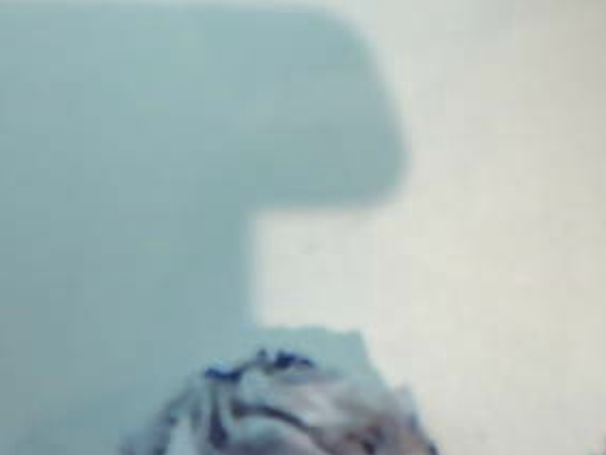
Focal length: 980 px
what depth is the spot at pixel <320, 143> at
Use centimetres. -> 11.8 cm
Is the spot at pixel <87, 177> in excess of 8.2 cm from the lens? Answer yes or no. -> yes
Does the spot at pixel <585, 443> fall at a range of less than 20 cm from the camera? Answer yes or no. -> yes
Tell me the distance from the viewpoint to the spot at pixel <106, 147>. Use centimetres. -> 11.9 cm
